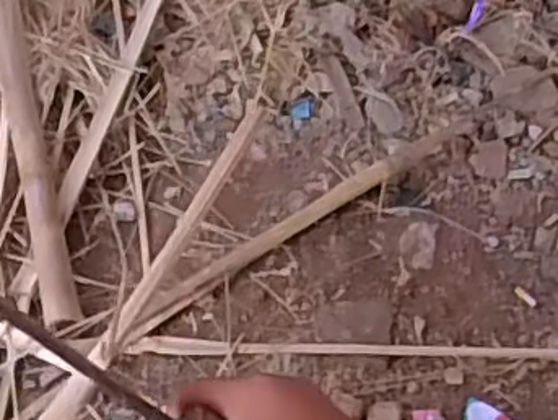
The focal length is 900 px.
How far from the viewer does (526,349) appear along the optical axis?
917mm

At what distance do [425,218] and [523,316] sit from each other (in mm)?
154

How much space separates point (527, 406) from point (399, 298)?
167mm

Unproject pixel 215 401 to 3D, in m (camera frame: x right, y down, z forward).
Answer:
(-0.029, 0.087, 0.406)

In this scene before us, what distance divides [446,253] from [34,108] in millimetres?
492

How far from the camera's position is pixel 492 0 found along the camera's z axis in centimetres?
117.2

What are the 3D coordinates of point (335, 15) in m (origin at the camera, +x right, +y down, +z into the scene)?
(0.070, -0.238, 1.132)

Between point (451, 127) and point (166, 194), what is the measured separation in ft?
1.132

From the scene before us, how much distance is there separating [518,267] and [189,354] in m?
0.367

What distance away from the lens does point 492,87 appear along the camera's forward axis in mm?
1112

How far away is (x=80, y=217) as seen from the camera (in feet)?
3.261

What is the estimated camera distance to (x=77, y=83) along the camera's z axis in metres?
1.097

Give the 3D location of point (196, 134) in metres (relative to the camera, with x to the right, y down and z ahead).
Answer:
(-0.099, -0.089, 1.087)

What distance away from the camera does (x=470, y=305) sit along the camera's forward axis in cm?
94.7

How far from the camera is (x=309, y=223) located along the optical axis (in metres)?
0.988

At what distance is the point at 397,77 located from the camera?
1.120 metres

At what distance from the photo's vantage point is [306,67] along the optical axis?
3.686 ft

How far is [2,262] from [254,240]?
0.265m
